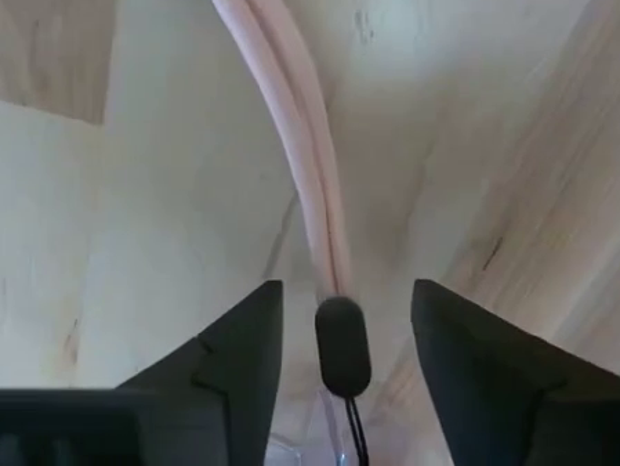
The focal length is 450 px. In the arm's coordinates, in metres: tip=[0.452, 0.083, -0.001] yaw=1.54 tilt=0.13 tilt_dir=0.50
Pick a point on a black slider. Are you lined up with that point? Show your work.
Black slider: pixel (343, 345)
Spot straight below the gripper: (349, 296)
Gap right in the image ≈ -0.003 m
Gap up in the image ≈ -0.006 m
Image right, in the arm's axes = (cos(yaw), sin(yaw)) = (cos(1.54), sin(1.54)) = (0.031, 1.000)
Image up, in the arm's axes = (-sin(yaw), cos(yaw)) = (-1.000, 0.031)
Move = gap right × image right + gap up × image up = -0.003 × (0.031, 1.000) + (-0.006) × (-1.000, 0.031) = (0.006, -0.003) m
Goal = tip + move = (0.452, 0.083) + (0.006, -0.003) = (0.458, 0.080) m
Length of the move = √(0.006² + (-0.003)²) = 0.007 m
Lined up (within 0.02 m)? 0.007 < 0.02, so yes
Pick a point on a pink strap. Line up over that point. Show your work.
Pink strap: pixel (293, 133)
Spot straight below the gripper: (349, 296)
Gap right in the image ≈ -0.013 m
Gap up in the image ≈ 0.040 m
Image right, in the arm's axes = (cos(yaw), sin(yaw)) = (cos(1.54), sin(1.54)) = (0.031, 1.000)
Image up, in the arm's axes = (-sin(yaw), cos(yaw)) = (-1.000, 0.031)
Move = gap right × image right + gap up × image up = -0.013 × (0.031, 1.000) + 0.040 × (-1.000, 0.031) = (-0.040, -0.012) m
Goal = tip + move = (0.452, 0.083) + (-0.040, -0.012) = (0.412, 0.071) m
Length of the move = √((-0.040)² + (-0.012)²) = 0.042 m
Lined up before the move (within 0.02 m)? 0.042 ≥ 0.02, so no
